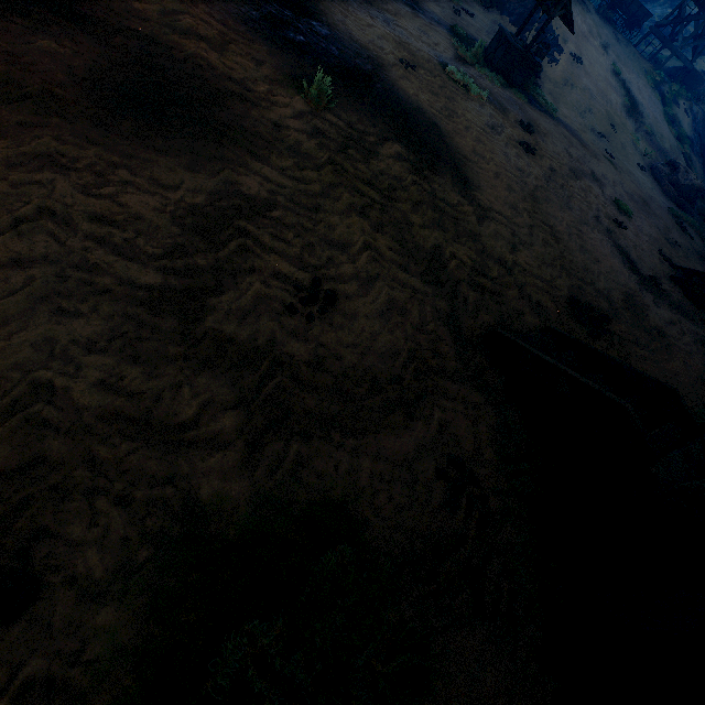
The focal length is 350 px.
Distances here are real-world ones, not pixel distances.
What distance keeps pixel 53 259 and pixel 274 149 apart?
2.66 metres

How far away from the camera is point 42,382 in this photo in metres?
2.03

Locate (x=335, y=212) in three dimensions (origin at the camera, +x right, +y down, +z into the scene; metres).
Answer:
(-0.20, -1.61, 4.04)

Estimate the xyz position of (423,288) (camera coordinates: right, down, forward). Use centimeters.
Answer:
(83, -75, 410)

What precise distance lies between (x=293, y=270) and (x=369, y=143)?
3.10 m

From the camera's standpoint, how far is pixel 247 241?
3.21 m

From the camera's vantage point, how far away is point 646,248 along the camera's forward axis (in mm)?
9383

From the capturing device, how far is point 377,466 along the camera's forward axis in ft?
9.00

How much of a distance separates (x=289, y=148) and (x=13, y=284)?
10.4 ft

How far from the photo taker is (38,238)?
7.93ft

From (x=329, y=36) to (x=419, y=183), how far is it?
368 centimetres

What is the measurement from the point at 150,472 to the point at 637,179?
62.9 ft

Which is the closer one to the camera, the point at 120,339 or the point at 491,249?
the point at 120,339

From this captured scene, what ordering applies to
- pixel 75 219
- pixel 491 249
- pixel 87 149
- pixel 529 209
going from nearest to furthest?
pixel 75 219 → pixel 87 149 → pixel 491 249 → pixel 529 209

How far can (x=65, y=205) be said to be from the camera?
263cm

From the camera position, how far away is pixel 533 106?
11.6 m

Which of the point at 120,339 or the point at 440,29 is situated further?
the point at 440,29

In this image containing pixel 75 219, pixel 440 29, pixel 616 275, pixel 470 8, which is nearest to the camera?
pixel 75 219

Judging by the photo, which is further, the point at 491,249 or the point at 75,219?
the point at 491,249

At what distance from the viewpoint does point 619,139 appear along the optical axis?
1620 cm

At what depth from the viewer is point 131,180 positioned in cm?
298

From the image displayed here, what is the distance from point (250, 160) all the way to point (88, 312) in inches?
94.4

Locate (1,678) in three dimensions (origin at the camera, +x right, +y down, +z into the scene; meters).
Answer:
(-1.46, 1.35, 1.46)
